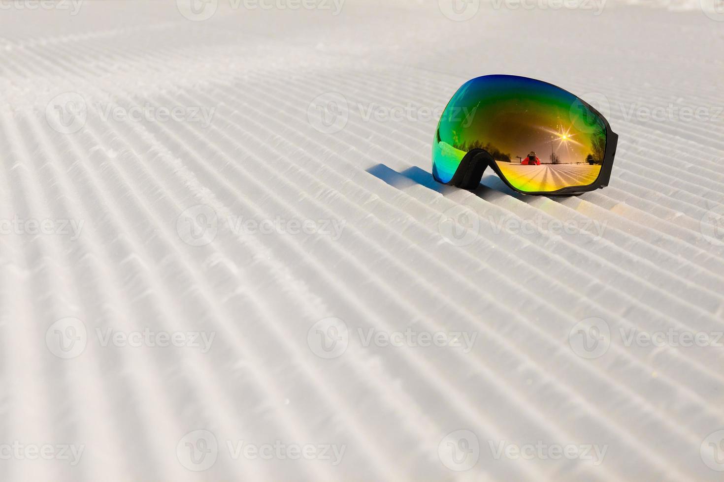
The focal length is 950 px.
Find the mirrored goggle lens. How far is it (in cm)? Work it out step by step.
Location: (522, 133)
Opposite edges: (441, 118), (605, 147)
Apparent span = √((605 − 441)² + (147 − 118)²) = 167 px
Real span ≈ 15.5 cm
Depth = focal length × real span ÷ apparent span = 950 × 15.5 ÷ 167 = 88.2 cm
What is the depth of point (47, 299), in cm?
69.8
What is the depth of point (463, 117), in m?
0.90
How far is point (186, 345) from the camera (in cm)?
66.2
